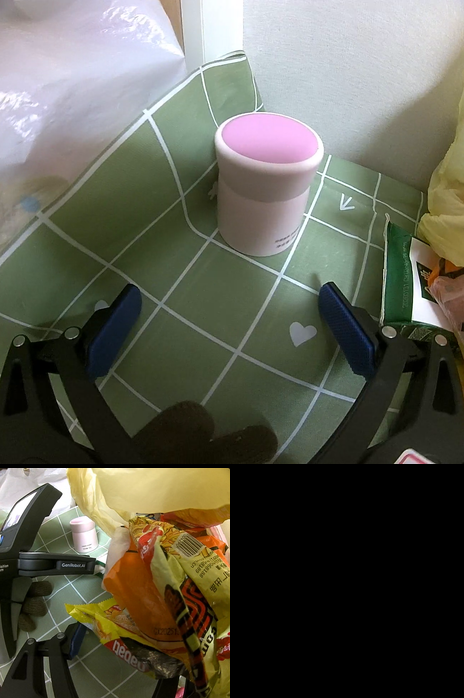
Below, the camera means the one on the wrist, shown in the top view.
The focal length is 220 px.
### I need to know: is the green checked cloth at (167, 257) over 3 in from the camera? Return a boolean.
true

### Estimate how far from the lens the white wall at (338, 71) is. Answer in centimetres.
11.1 cm

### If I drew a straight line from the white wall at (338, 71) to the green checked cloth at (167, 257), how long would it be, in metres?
0.170 m

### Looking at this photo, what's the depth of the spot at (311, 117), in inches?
5.9 in

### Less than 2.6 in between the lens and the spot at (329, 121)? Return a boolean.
false

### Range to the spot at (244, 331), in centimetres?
9.7 cm

